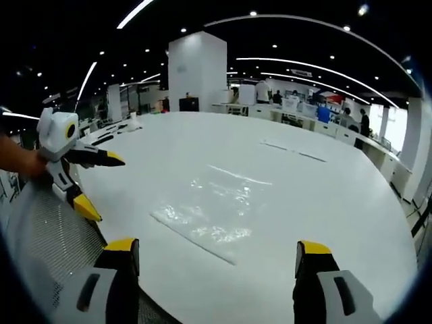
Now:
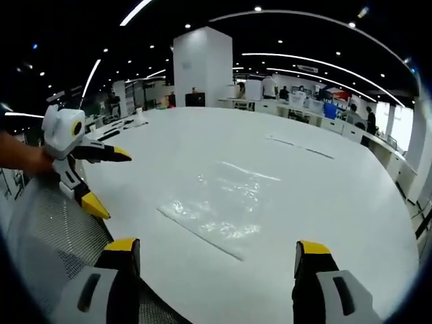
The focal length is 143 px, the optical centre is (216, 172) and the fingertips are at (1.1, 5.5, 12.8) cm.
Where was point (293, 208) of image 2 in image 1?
[286, 211]
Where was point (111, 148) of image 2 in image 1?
[104, 152]
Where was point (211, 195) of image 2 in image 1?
[203, 200]
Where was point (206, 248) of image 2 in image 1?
[198, 252]
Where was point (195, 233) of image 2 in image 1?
[187, 238]
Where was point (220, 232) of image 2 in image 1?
[211, 236]
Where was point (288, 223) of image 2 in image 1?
[280, 227]
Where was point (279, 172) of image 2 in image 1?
[271, 175]
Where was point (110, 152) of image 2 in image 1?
[103, 156]
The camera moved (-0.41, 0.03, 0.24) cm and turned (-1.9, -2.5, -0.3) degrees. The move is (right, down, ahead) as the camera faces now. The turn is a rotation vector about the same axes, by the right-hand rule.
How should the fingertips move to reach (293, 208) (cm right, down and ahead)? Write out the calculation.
Same point in image 1: (286, 211)
Lens distortion: too large to triangulate
Depth ≈ 23.1 cm
Right of the camera ≈ 14.4 cm
Down from the camera ≈ 6.6 cm
Offset = (right, down, depth) - fingertips = (14.4, 6.6, 23.1) - (1.1, 5.5, 12.8) = (13.3, 1.1, 10.3) cm
Would the fingertips close on that exact spot? no
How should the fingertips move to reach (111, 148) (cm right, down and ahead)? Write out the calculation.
Same point in image 1: (104, 152)
Lens distortion: too large to triangulate
Depth ≈ 22.7 cm
Right of the camera ≈ -20.9 cm
Down from the camera ≈ -4.8 cm
Offset = (right, down, depth) - fingertips = (-20.9, -4.8, 22.7) - (1.1, 5.5, 12.8) = (-22.0, -10.3, 9.9) cm
Would the fingertips close on that exact spot? no
